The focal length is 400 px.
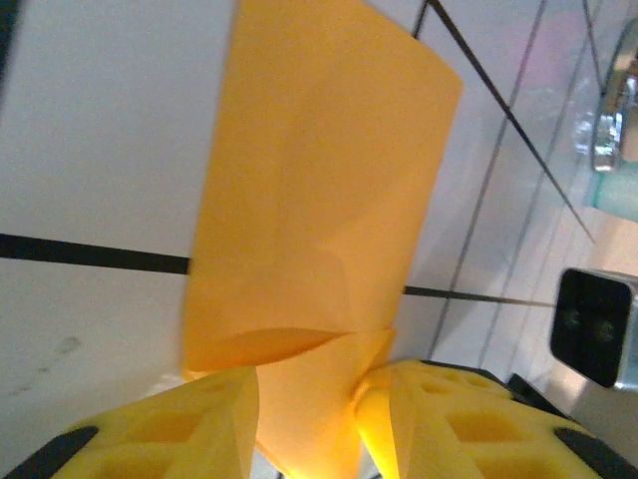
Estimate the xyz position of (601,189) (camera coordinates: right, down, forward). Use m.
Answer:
(0.324, -0.060, 0.445)

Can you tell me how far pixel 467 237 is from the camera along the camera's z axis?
207 millimetres

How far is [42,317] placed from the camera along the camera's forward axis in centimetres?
7.1

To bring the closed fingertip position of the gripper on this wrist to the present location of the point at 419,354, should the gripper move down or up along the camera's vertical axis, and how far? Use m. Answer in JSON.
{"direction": "down", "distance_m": 0.024}

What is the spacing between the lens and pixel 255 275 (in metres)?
0.106

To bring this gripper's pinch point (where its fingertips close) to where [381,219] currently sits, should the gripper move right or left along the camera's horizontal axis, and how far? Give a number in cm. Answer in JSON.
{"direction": "right", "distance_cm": 2.2}

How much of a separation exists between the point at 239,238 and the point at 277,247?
14 mm

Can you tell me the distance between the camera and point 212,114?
0.278 ft

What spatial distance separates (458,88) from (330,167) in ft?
0.260

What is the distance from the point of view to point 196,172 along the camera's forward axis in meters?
0.085

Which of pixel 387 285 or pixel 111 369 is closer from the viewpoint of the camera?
pixel 111 369

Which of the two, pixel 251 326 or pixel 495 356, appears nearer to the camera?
pixel 251 326

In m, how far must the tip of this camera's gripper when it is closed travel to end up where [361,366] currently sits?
0.068

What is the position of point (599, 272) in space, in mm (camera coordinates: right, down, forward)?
(118, 13, 163)

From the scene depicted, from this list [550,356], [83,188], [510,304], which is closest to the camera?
[83,188]

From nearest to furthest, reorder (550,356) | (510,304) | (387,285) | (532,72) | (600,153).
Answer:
(387,285) → (532,72) → (510,304) → (600,153) → (550,356)

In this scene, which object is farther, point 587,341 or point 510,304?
point 510,304

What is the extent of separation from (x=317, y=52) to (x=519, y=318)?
326 mm

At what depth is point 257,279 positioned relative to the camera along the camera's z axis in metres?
0.106

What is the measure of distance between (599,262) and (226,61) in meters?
0.731

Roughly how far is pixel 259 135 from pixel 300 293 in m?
0.050

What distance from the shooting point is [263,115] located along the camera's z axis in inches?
3.71

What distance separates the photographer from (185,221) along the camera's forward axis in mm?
87

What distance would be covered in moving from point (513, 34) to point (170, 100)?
0.177 meters

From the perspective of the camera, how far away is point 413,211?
0.516ft

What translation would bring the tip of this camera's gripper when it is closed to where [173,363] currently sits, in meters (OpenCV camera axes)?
(-0.036, -0.005, 0.000)

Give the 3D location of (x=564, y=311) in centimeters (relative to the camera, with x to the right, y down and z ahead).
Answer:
(11.2, 3.2, 17.7)
